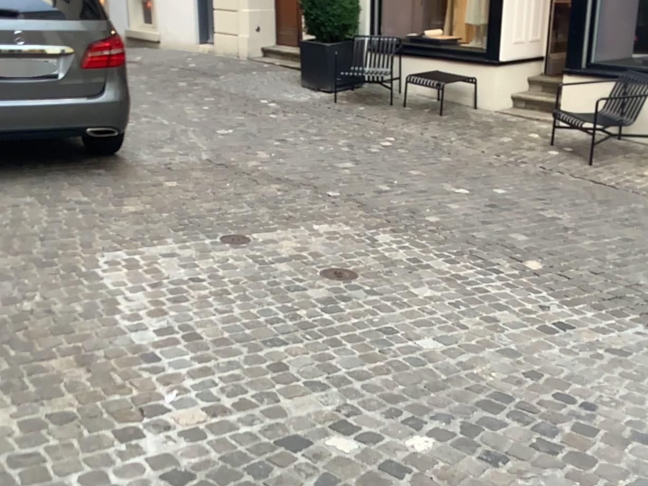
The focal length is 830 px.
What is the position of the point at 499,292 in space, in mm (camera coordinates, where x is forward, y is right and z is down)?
(4470, 945, 265)

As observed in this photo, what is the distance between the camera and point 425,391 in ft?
10.5

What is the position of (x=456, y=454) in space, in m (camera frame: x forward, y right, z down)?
(2.76, 0.44, 0.70)

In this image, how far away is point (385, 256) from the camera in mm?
4842

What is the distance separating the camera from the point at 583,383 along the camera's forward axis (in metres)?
3.42

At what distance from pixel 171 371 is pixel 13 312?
89cm

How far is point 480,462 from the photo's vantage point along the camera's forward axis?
272 centimetres

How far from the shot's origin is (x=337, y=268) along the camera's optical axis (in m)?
4.55

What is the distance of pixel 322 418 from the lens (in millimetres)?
2911

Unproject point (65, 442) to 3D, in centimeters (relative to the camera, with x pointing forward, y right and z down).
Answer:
(261, -81, 62)

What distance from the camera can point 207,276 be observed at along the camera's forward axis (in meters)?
4.25

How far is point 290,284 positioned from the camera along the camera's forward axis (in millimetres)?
4246

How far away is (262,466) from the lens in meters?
2.57
